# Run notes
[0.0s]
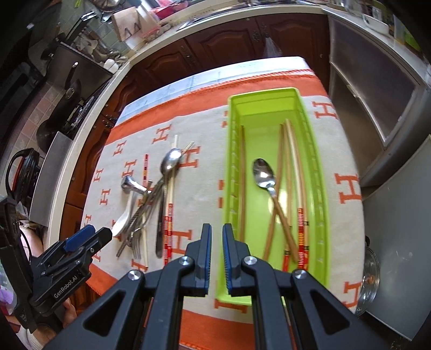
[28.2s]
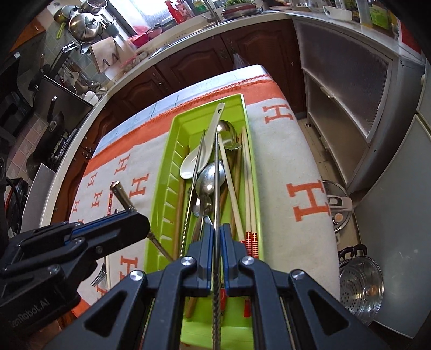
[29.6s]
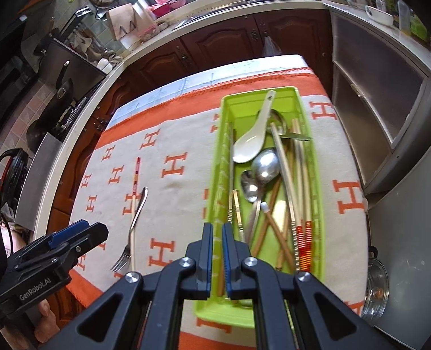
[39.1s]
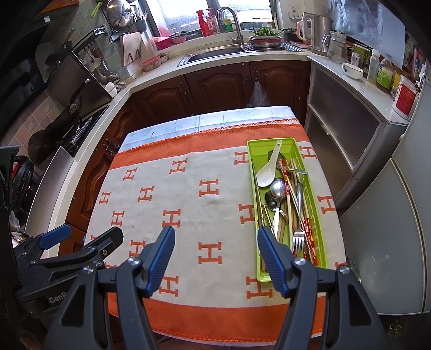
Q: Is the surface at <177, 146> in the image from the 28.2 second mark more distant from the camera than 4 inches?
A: Yep
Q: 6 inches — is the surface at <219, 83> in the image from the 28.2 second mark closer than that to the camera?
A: Nope
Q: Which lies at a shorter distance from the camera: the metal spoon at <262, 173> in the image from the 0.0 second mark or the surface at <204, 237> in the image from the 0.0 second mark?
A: The surface at <204, 237> in the image from the 0.0 second mark
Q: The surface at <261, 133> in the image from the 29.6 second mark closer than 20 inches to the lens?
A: Yep
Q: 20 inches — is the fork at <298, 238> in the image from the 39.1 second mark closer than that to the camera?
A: Yep
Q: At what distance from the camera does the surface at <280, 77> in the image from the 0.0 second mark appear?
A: 11.4 inches
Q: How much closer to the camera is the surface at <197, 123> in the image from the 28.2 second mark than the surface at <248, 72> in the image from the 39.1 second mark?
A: 19.3 inches
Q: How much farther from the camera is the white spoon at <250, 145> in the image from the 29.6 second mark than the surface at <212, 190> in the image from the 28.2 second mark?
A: 1.8 inches
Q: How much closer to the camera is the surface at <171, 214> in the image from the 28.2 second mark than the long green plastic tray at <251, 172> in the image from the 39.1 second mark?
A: 4.9 inches
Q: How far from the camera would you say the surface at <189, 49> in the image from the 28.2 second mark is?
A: 23.4 inches
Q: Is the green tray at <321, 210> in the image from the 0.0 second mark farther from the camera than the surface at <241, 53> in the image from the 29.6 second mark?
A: Nope
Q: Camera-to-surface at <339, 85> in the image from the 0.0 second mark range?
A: 21.8 inches
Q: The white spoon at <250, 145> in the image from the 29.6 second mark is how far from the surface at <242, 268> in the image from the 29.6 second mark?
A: 7.3 inches
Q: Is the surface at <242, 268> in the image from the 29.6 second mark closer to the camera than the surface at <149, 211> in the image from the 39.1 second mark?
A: Yep
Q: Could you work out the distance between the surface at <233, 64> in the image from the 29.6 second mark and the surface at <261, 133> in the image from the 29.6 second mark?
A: 11.5 inches
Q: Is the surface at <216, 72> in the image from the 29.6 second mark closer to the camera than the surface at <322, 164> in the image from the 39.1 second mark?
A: Yep
